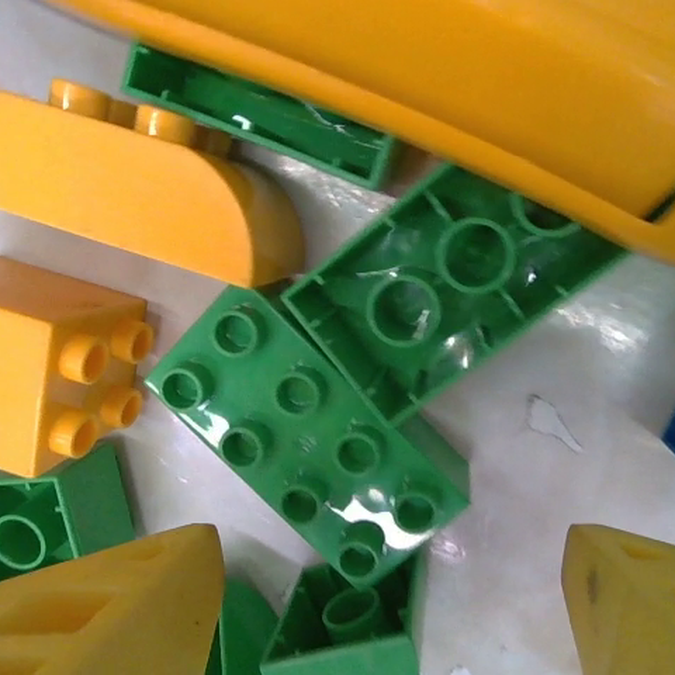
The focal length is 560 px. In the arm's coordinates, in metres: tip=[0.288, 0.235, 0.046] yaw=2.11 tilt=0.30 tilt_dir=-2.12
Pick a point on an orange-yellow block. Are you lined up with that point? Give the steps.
Orange-yellow block: at (44, 348)
Spot straight below the gripper: (403, 512)
Gap right in the image ≈ -0.064 m
Gap up in the image ≈ 0.034 m
Image right, in the arm's axes = (cos(yaw), sin(yaw)) = (cos(2.11), sin(2.11)) = (-0.513, 0.858)
Image up, in the arm's axes = (-sin(yaw), cos(yaw)) = (-0.858, -0.513)
Move = gap right * image right + gap up * image up = -0.064 * (-0.513, 0.858) + 0.034 * (-0.858, -0.513) = (0.004, -0.072) m
New position = tip + move = (0.288, 0.235) + (0.004, -0.072) = (0.292, 0.163) m
Length of the move = sqrt(0.004^2 + (-0.072)^2) = 0.072 m
Lined up (within 0.02 m)? 0.072 >= 0.02, so no
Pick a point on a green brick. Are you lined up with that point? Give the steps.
Green brick: at (450, 274)
Spot straight below the gripper: (403, 512)
Gap right in the image ≈ 0.008 m
Gap up in the image ≈ 0.046 m
Image right, in the arm's axes = (cos(yaw), sin(yaw)) = (cos(2.11), sin(2.11)) = (-0.513, 0.858)
Image up, in the arm's axes = (-sin(yaw), cos(yaw)) = (-0.858, -0.513)
Move = gap right * image right + gap up * image up = 0.008 * (-0.513, 0.858) + 0.046 * (-0.858, -0.513) = (-0.044, -0.017) m
New position = tip + move = (0.288, 0.235) + (-0.044, -0.017) = (0.244, 0.218) m
Length of the move = sqrt((-0.044)^2 + (-0.017)^2) = 0.047 m
Lined up (within 0.02 m)? 0.047 >= 0.02, so no
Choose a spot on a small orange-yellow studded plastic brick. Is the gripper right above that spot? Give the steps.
Small orange-yellow studded plastic brick: at (90, 165)
Spot straight below the gripper: (403, 512)
Gap right in the image ≈ -0.050 m
Gap up in the image ≈ 0.064 m
Image right, in the arm's axes = (cos(yaw), sin(yaw)) = (cos(2.11), sin(2.11)) = (-0.513, 0.858)
Image up, in the arm's axes = (-sin(yaw), cos(yaw)) = (-0.858, -0.513)
Move = gap right * image right + gap up * image up = -0.050 * (-0.513, 0.858) + 0.064 * (-0.858, -0.513) = (-0.029, -0.076) m
New position = tip + move = (0.288, 0.235) + (-0.029, -0.076) = (0.259, 0.159) m
Length of the move = sqrt((-0.029)^2 + (-0.076)^2) = 0.081 m
Lined up (within 0.02 m)? 0.081 >= 0.02, so no
